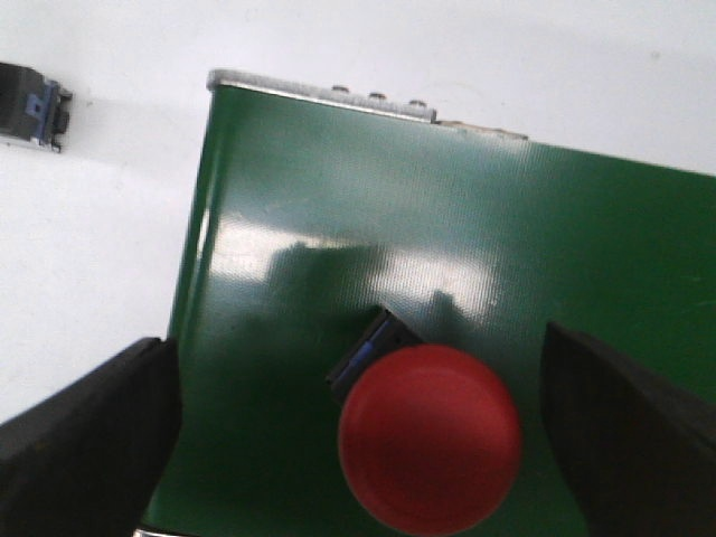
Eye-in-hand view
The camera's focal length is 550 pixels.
1. Can you estimate how far the green conveyor belt near [448, 246] is from the small grey connector near [34, 105]?
7.1 inches
2. Can you estimate how far point [533, 31] is from the red button near [431, 437]?
8.5 inches
3. Can you estimate how far point [207, 357] is from point [412, 93]?
6.0 inches
4. Can you estimate how far point [215, 264] is from point [212, 350]?
1.1 inches
5. Can you estimate how far point [236, 442] is from point [611, 220]?
5.8 inches
